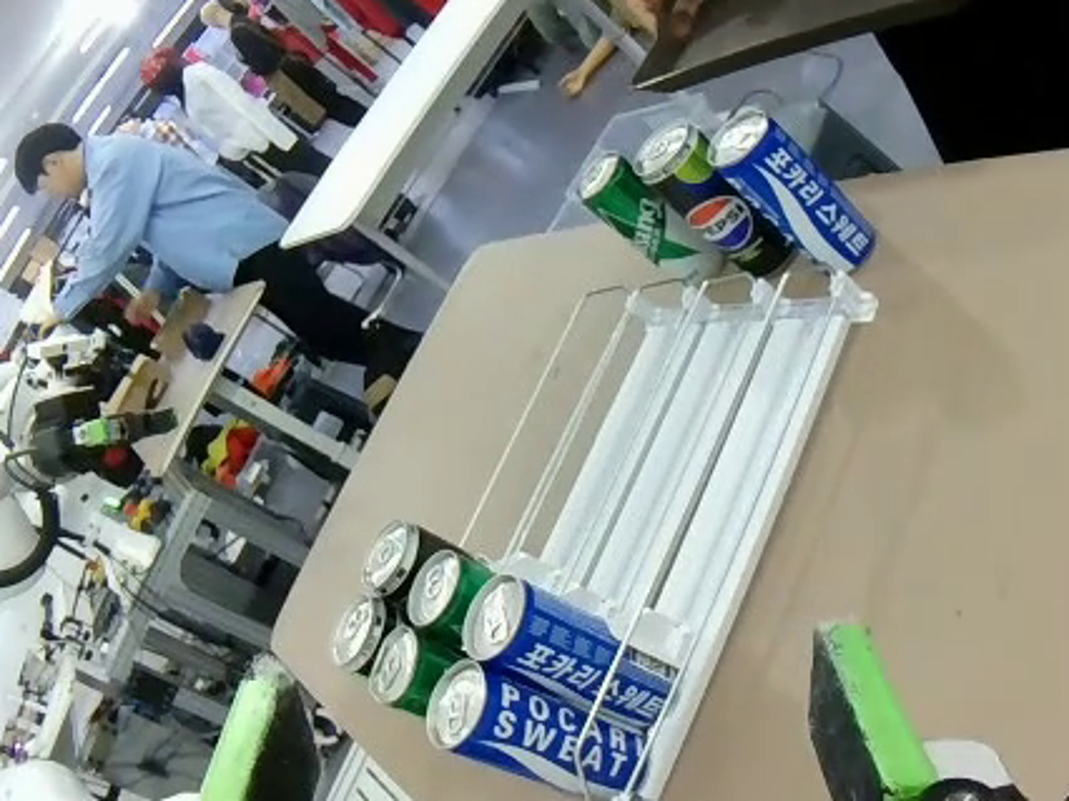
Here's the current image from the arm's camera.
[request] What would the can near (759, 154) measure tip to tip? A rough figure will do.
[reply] 136 mm
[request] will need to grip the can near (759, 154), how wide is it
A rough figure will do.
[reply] 47 mm
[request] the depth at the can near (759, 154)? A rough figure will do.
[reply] 579 mm
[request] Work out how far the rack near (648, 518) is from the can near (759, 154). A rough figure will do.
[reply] 266 mm
